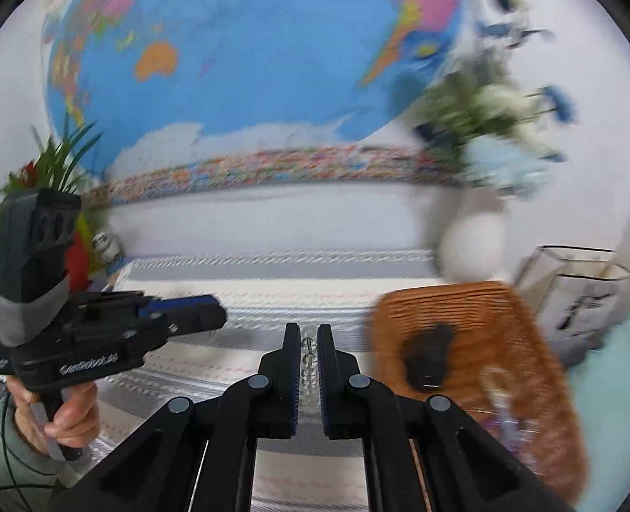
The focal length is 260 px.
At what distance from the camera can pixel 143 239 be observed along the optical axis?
485 millimetres

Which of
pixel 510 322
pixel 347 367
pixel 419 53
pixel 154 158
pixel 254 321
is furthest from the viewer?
pixel 154 158

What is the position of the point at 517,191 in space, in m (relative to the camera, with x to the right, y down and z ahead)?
(0.219, -0.072, 0.212)

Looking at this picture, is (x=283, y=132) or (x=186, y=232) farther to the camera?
(x=186, y=232)

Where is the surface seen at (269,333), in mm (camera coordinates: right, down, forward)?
(-58, 98, 319)

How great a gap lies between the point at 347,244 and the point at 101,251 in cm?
54.4

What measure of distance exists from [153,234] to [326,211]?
367mm

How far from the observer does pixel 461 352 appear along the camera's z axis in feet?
0.815

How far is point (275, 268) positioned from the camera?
0.407m

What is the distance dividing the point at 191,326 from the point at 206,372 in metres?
0.177

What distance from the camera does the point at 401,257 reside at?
40.3 cm

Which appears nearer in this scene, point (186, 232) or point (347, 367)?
point (347, 367)

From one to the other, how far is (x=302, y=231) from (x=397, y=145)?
0.673 ft

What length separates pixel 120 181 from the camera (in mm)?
405

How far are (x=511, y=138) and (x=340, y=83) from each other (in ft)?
0.738

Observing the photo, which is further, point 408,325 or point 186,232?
point 186,232

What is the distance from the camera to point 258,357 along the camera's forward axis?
0.946 feet

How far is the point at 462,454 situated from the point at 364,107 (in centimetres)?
36.3

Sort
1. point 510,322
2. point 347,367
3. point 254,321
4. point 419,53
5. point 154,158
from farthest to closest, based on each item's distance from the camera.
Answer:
point 154,158
point 254,321
point 510,322
point 419,53
point 347,367

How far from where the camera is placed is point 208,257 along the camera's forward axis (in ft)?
1.440

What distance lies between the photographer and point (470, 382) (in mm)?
212

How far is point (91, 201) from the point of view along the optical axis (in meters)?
0.440

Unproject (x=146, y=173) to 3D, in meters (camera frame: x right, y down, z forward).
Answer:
(-0.310, -0.156, 0.391)
